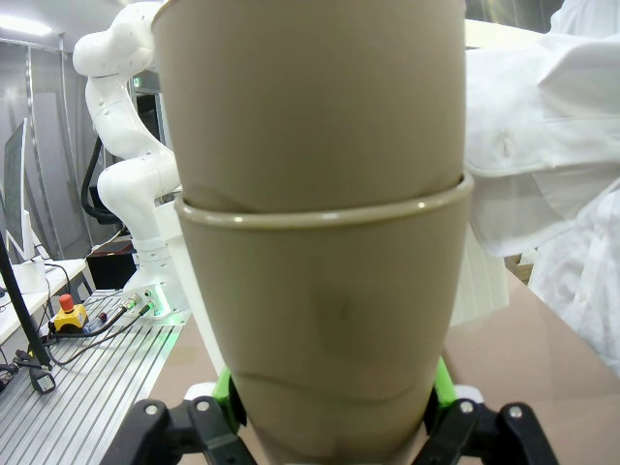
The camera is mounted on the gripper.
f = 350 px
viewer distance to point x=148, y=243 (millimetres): 778
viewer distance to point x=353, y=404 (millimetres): 82
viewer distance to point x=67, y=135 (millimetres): 3181
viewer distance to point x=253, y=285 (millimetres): 69
